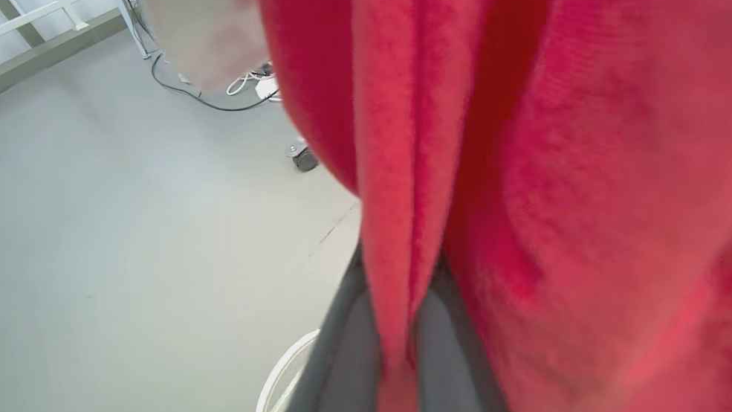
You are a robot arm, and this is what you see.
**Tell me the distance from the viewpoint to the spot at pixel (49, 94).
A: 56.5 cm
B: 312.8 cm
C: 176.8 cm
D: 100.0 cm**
C: 176.8 cm

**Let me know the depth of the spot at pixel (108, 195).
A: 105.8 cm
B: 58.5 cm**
A: 105.8 cm

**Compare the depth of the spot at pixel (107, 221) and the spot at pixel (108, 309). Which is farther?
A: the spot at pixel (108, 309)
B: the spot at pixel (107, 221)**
B: the spot at pixel (107, 221)

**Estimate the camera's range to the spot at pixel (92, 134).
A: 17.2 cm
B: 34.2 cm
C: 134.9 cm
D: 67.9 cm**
C: 134.9 cm

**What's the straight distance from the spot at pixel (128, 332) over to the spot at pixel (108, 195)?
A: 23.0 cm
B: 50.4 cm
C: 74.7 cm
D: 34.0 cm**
B: 50.4 cm

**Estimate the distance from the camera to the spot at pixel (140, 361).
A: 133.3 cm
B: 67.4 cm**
B: 67.4 cm

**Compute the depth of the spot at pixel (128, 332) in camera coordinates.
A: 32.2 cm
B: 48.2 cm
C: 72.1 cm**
C: 72.1 cm

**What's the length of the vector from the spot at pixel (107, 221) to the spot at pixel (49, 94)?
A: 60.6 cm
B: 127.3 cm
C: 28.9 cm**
B: 127.3 cm

